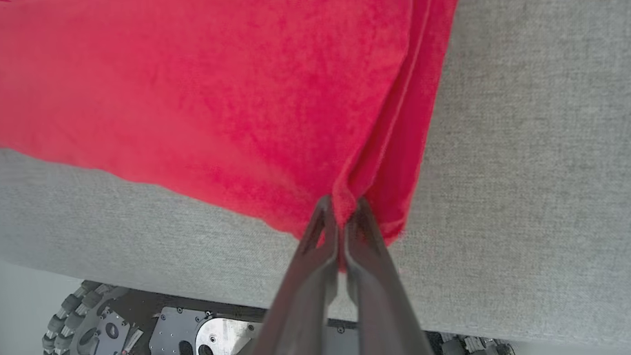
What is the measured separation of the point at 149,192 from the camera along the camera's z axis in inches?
7.17

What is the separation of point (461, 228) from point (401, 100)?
2.09 inches

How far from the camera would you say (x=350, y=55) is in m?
0.115

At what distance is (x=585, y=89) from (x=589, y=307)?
84 millimetres

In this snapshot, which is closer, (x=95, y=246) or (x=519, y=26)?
(x=519, y=26)

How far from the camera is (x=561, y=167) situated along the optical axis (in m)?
0.103

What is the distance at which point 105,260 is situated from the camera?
0.220 metres

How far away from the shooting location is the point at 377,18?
106mm

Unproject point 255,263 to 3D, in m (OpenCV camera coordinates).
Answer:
(-0.030, 0.043, 0.176)

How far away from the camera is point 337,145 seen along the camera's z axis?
12.7cm

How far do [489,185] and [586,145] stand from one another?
0.032 metres

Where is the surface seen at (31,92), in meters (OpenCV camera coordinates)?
(-0.135, -0.040, 0.171)

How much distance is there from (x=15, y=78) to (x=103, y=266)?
0.379 ft

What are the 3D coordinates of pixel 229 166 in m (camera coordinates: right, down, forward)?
(-0.036, -0.005, 0.150)

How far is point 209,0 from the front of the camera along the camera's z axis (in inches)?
4.90

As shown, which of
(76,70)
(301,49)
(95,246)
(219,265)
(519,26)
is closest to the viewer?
(519,26)

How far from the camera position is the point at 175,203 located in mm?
179

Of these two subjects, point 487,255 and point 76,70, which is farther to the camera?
point 76,70

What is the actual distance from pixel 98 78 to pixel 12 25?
5.2cm

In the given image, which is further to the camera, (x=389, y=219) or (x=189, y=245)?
(x=189, y=245)

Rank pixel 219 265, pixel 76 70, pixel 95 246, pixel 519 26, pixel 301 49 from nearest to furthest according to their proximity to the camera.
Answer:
1. pixel 519 26
2. pixel 301 49
3. pixel 76 70
4. pixel 219 265
5. pixel 95 246

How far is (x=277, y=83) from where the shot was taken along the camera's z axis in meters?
0.128

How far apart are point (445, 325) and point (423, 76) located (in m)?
0.109
